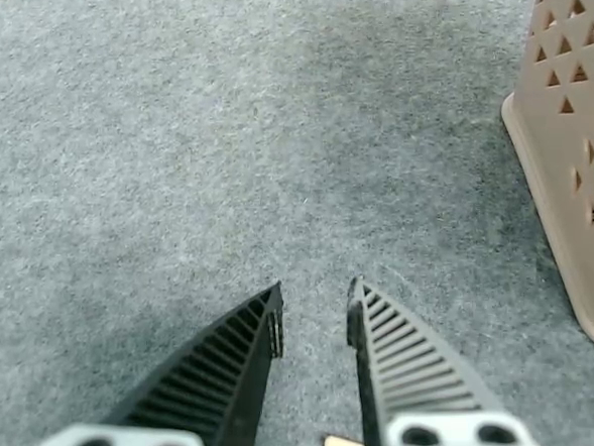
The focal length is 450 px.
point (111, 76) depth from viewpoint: 31.0 centimeters
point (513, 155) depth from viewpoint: 21.6 centimeters
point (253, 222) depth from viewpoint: 22.3 centimeters
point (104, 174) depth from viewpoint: 26.2 centimeters
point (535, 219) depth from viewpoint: 19.5 centimeters
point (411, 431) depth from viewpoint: 7.2 centimeters
